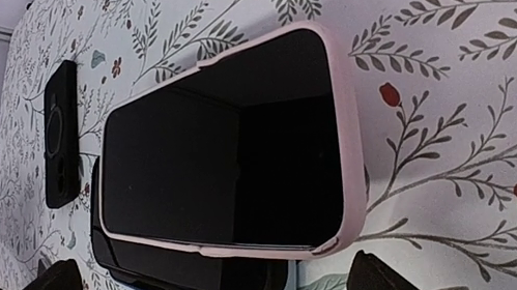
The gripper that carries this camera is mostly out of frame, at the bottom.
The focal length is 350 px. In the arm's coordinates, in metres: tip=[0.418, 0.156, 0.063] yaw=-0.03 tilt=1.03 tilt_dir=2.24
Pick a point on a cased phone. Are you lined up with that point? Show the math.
Cased phone: at (224, 165)
Where the gripper would land if lowered vertically: (280, 264)
Error right in the picture ≈ -0.016 m
Error up in the picture ≈ 0.038 m
Picture right, in the arm's axes = (cos(yaw), sin(yaw)) = (cos(-0.03), sin(-0.03)) = (1.000, -0.030)
Picture up, in the arm's axes = (-sin(yaw), cos(yaw)) = (0.030, 1.000)
Move = error right · picture right + error up · picture up = -0.016 · (1.000, -0.030) + 0.038 · (0.030, 1.000) = (-0.015, 0.038) m
Goal = tip + move = (0.418, 0.156) + (-0.015, 0.038) = (0.403, 0.194) m
Distance to move = √((-0.015)² + 0.038²) = 0.041 m
Lined up (within 0.02 m)? 0.041 ≥ 0.02, so no
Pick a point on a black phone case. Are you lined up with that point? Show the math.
Black phone case: at (61, 134)
Where the gripper would land if lowered vertically: (280, 264)
Error right in the picture ≈ -0.259 m
Error up in the picture ≈ 0.086 m
Picture right, in the arm's axes = (cos(yaw), sin(yaw)) = (cos(-0.03), sin(-0.03)) = (1.000, -0.030)
Picture up, in the arm's axes = (-sin(yaw), cos(yaw)) = (0.030, 1.000)
Move = error right · picture right + error up · picture up = -0.259 · (1.000, -0.030) + 0.086 · (0.030, 1.000) = (-0.256, 0.094) m
Goal = tip + move = (0.418, 0.156) + (-0.256, 0.094) = (0.162, 0.250) m
Distance to move = √((-0.256)² + 0.094²) = 0.273 m
Lined up (within 0.02 m)? 0.273 ≥ 0.02, so no
